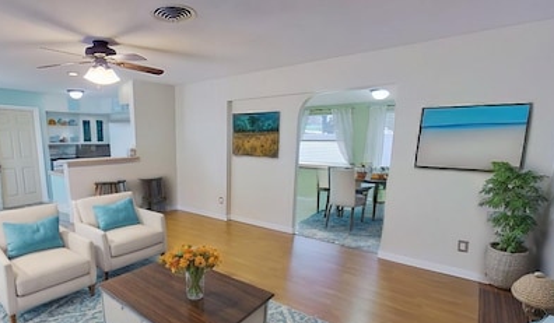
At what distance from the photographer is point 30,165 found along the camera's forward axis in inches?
217

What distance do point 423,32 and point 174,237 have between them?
3.68 m

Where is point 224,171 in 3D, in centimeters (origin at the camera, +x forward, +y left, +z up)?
(514, 96, -19)

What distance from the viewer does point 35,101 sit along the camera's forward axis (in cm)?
561

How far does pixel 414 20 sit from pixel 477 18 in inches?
19.2

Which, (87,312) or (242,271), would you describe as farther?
(242,271)

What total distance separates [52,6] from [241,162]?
3.41 metres

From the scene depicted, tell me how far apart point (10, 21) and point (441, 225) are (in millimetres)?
4429

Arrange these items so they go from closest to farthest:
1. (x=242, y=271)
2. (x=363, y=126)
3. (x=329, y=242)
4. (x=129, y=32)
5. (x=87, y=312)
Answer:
(x=87, y=312) → (x=129, y=32) → (x=242, y=271) → (x=329, y=242) → (x=363, y=126)

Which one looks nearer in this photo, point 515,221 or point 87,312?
point 87,312

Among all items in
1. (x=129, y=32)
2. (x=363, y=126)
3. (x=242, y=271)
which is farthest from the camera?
(x=363, y=126)

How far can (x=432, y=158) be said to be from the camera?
3.59 metres

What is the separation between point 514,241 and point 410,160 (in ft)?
3.67

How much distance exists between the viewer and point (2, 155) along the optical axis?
504cm

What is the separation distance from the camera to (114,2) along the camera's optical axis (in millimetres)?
2046

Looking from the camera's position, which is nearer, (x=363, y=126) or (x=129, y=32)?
(x=129, y=32)

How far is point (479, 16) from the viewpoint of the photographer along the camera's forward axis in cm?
293

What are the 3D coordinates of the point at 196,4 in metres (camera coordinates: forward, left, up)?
(2.22, 0.61, 1.10)

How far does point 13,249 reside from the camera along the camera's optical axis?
210 centimetres

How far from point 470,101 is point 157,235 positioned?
3.35 m

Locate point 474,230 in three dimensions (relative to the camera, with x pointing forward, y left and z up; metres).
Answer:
(3.45, -1.86, -0.71)

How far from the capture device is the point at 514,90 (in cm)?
328

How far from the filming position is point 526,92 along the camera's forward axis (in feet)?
10.6
